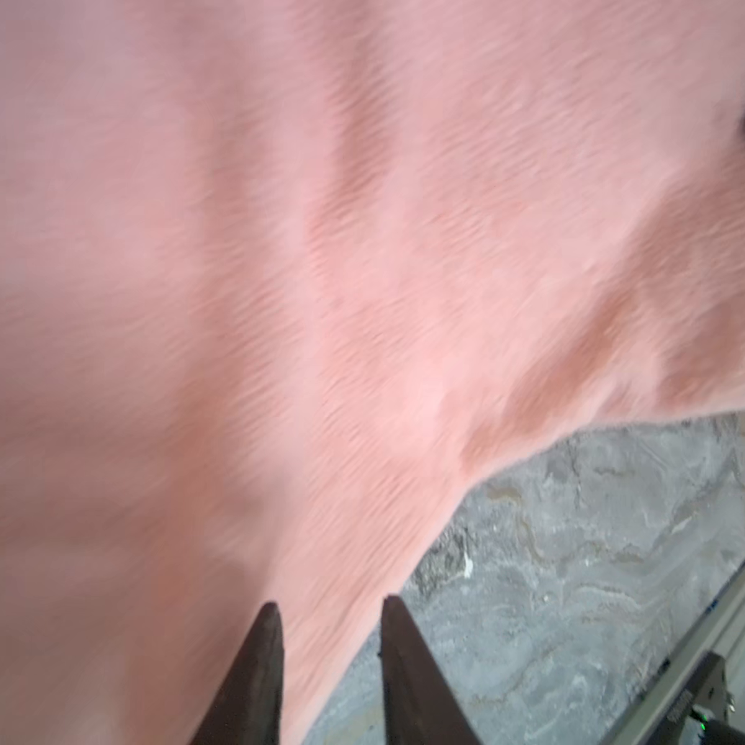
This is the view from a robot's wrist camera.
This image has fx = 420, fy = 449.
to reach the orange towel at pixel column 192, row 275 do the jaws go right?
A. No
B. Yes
A

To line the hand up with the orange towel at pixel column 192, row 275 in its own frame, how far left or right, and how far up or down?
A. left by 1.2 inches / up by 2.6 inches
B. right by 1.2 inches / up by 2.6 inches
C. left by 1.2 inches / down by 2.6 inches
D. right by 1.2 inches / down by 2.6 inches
A

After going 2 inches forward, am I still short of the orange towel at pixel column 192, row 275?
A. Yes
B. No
B

